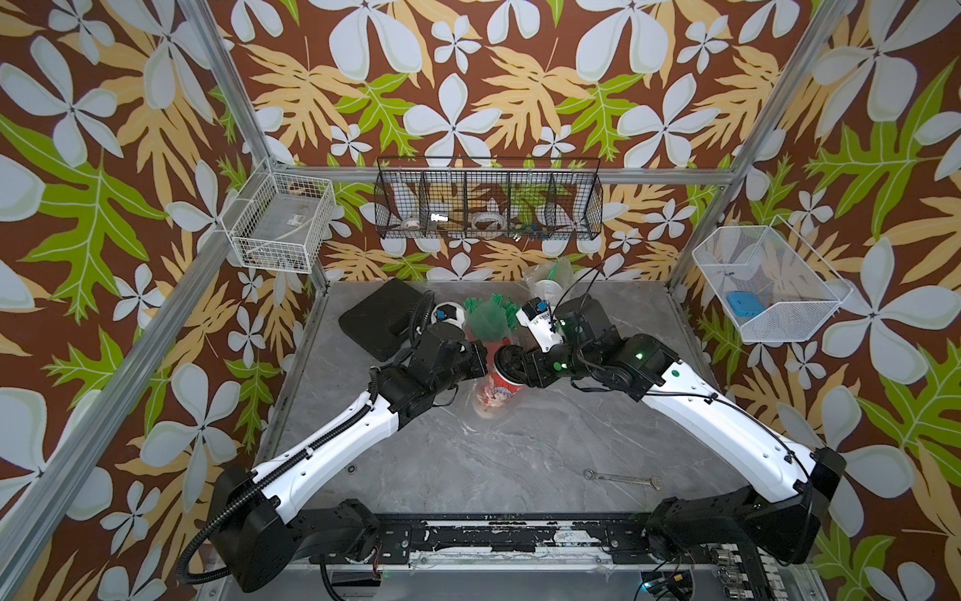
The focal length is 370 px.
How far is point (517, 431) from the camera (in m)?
0.92
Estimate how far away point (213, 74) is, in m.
0.76
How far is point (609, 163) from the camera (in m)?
0.94
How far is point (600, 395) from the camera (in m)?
0.97
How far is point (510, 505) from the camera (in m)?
0.81
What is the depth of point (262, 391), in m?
0.93
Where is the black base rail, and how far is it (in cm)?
(409, 539), 75.9 cm
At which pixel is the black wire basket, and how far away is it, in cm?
(538, 197), 98.3 cm
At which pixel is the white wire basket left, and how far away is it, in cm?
(278, 220), 86.8 cm
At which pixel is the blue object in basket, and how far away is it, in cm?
(748, 304), 82.0 cm
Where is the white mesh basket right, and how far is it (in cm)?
(799, 291), 77.0 cm
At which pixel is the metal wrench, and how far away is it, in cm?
(588, 474), 84.9 cm
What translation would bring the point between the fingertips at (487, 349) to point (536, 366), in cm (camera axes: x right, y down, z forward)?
7.9, 1.6, -16.0
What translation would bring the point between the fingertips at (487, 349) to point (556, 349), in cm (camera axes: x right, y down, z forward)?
11.3, -1.3, -15.6
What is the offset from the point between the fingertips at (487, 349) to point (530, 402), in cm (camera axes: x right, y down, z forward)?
11.7, 15.4, 18.7
